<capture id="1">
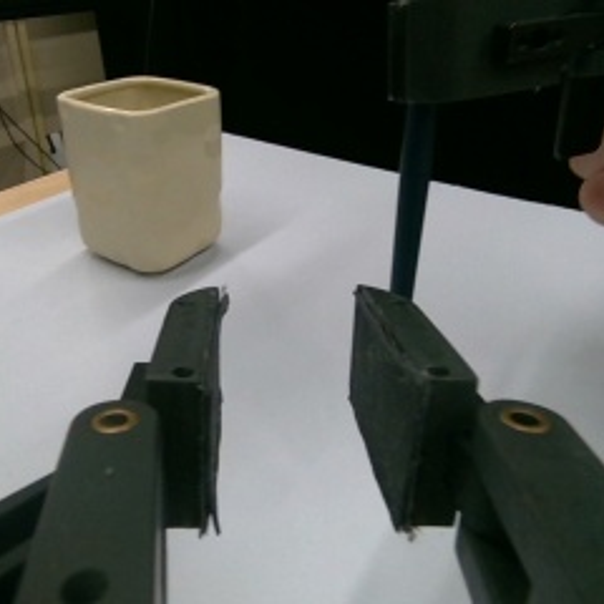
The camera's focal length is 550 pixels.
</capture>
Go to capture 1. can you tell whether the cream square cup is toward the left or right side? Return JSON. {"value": "left"}
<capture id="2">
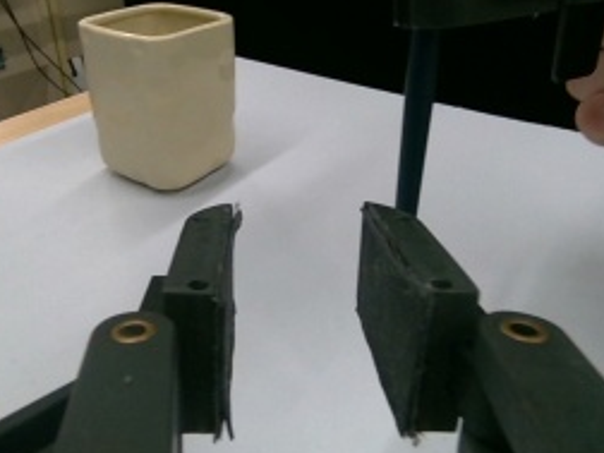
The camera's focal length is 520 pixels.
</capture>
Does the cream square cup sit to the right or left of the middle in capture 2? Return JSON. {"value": "left"}
